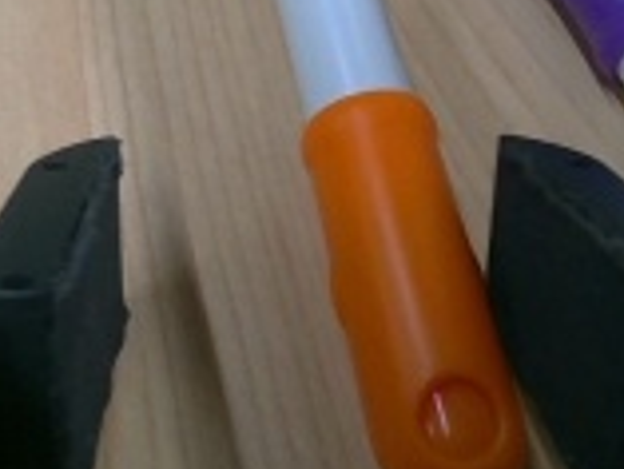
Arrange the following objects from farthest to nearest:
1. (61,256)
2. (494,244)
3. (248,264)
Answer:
(248,264) → (494,244) → (61,256)

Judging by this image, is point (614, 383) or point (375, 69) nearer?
point (614, 383)

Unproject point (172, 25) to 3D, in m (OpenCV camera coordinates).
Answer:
(-0.021, -0.032, 0.128)

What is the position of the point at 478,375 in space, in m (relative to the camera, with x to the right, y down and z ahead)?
(0.016, 0.013, 0.088)

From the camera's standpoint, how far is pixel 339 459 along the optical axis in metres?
0.10

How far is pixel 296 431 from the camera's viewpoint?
10.4 centimetres

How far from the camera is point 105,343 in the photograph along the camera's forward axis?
0.273ft

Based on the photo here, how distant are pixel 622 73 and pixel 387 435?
0.203 ft

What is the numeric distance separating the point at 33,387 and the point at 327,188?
0.05 metres

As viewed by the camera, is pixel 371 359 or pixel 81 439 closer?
pixel 81 439

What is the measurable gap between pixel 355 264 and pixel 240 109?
0.04m

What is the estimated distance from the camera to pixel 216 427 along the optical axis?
0.10 m

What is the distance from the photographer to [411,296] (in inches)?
3.78

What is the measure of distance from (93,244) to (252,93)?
0.05m

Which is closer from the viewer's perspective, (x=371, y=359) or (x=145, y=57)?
(x=371, y=359)

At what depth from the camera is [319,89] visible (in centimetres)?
10.9

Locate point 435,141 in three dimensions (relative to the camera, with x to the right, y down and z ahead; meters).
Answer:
(0.014, -0.011, 0.103)

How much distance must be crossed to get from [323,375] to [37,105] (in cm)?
5.5

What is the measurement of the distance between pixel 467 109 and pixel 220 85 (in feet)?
0.12

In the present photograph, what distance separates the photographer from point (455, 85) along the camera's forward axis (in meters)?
0.13

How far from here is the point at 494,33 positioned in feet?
0.43

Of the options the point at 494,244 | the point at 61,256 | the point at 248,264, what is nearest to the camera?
the point at 61,256

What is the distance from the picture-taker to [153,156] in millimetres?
118
